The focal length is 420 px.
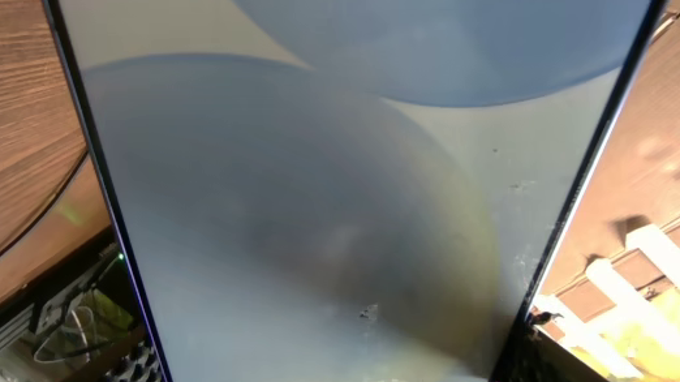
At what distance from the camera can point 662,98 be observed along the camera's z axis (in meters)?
0.748

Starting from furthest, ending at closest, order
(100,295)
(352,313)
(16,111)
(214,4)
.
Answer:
(100,295) > (16,111) > (352,313) > (214,4)

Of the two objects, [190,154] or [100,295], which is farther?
[100,295]

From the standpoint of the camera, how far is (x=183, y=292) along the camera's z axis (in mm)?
76

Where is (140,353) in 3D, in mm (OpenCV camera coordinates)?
(-43, 35, 88)

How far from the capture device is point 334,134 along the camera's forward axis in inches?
2.51

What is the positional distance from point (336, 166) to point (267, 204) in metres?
0.013

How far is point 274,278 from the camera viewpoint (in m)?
0.075

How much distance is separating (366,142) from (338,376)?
5.2cm

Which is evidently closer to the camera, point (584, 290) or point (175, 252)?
point (175, 252)

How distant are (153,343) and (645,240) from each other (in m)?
1.019

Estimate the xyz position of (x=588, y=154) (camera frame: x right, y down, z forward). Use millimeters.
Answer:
(37, -6, 66)

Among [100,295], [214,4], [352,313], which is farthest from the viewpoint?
[100,295]

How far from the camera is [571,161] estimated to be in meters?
0.066

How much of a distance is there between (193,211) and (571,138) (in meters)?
0.060

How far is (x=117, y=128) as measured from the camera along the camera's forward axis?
0.061 metres

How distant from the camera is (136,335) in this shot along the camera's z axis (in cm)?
8.9

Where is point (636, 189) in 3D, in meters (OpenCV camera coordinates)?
(0.562, -0.002, 0.831)

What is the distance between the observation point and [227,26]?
5.5 cm

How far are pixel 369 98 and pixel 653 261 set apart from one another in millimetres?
1048

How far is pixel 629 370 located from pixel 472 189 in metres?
1.229

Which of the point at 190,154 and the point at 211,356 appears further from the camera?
the point at 211,356

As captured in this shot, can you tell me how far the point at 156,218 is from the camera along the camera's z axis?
69 mm
